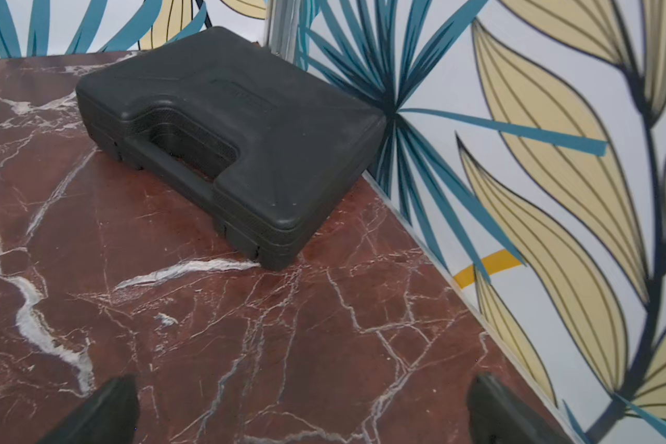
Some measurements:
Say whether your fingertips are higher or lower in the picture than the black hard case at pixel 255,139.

Lower.

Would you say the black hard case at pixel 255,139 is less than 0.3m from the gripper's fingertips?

Yes.

